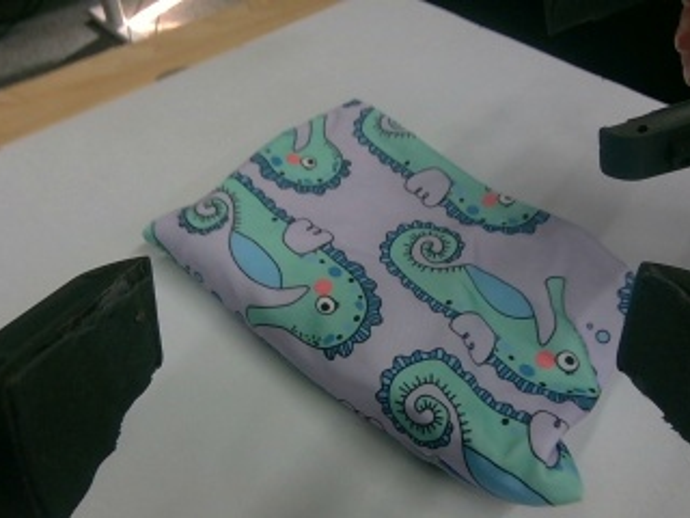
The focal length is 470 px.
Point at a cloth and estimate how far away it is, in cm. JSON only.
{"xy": [395, 292], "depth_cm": 21.3}
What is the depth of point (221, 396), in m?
0.21
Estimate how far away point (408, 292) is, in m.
0.21
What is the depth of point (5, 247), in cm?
24.7
